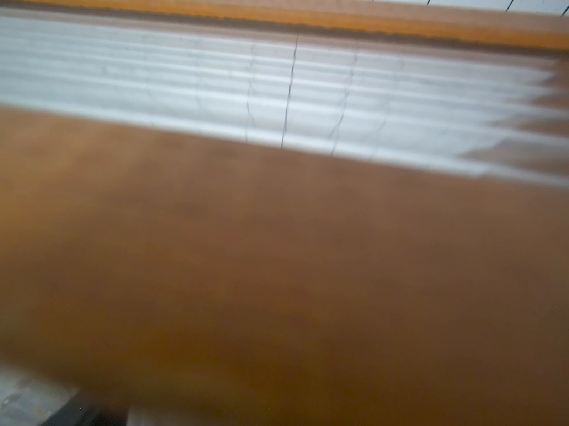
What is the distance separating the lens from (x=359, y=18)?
0.28m

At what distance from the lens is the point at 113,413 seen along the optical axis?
0.06 m

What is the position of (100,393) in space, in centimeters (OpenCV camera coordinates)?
(-5.3, 4.9, 6.3)

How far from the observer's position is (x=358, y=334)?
0.280 ft

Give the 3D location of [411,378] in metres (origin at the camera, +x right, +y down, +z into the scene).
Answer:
(0.038, 0.047, 0.078)

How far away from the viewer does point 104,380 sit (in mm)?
65

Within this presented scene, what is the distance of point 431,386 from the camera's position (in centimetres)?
7.7

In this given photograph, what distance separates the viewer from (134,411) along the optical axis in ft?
0.21

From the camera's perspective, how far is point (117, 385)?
0.07 metres

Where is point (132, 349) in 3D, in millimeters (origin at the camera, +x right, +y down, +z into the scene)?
(-49, 41, 71)

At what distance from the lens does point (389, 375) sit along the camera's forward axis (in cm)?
7.8

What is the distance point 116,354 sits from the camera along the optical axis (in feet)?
0.23
